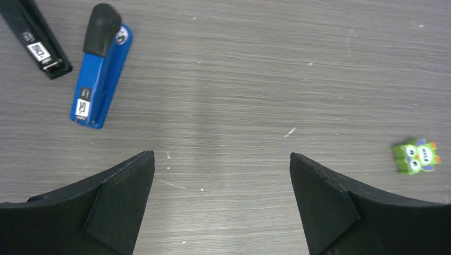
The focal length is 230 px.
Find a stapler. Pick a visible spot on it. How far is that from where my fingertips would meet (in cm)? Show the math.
Where the fingertips would meet: pixel (221, 156), depth ~ 14.9 cm
Stapler: pixel (108, 36), depth ~ 27.0 cm
Ahead = object depth - fingertip depth = 27.0 - 14.9 = 12.1 cm
Right of the fingertips ~ -13.6 cm
Down from the fingertips ~ -12.7 cm
Straight-line distance = sqrt(ahead**2 + right**2 + down**2) = sqrt(12.1**2 + (-13.6)**2 + (-12.7)**2) = 22.2 cm
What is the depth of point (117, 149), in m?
0.308
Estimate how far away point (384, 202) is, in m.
0.066
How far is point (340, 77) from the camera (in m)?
0.388
